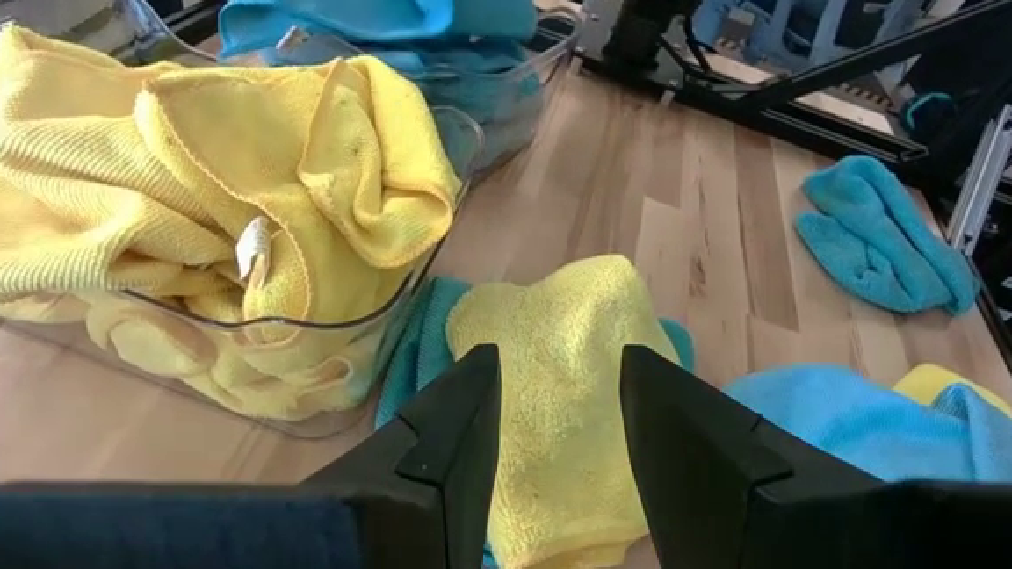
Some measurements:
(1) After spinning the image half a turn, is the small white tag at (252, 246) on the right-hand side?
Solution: Yes
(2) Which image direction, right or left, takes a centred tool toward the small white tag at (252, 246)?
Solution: Left
